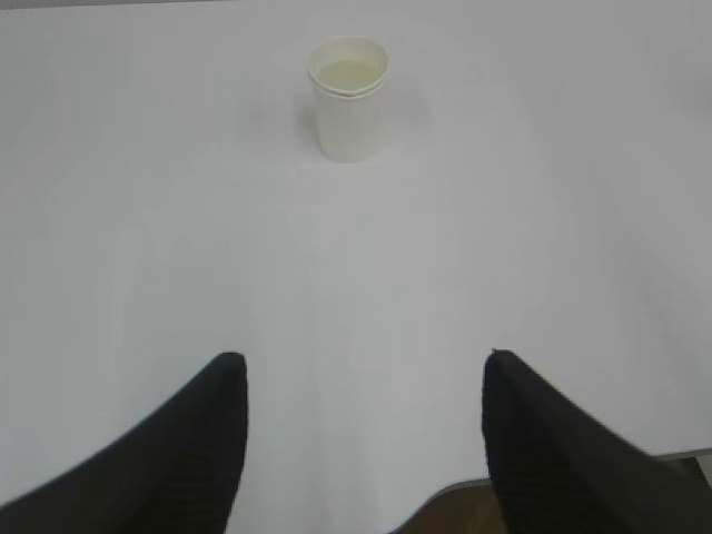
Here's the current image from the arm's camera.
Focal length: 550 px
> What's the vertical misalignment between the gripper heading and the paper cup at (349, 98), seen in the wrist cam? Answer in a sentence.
Relative to where the jaws point in the wrist view, the paper cup at (349, 98) is 2.9 centimetres up.
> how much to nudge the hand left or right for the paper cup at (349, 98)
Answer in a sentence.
The left/right gap between the gripper fingers and the paper cup at (349, 98) measures 0.9 centimetres to the left.
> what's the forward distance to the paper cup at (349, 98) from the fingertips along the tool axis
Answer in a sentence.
The gripper's remaining advance to be level with the paper cup at (349, 98) is 33.8 centimetres.
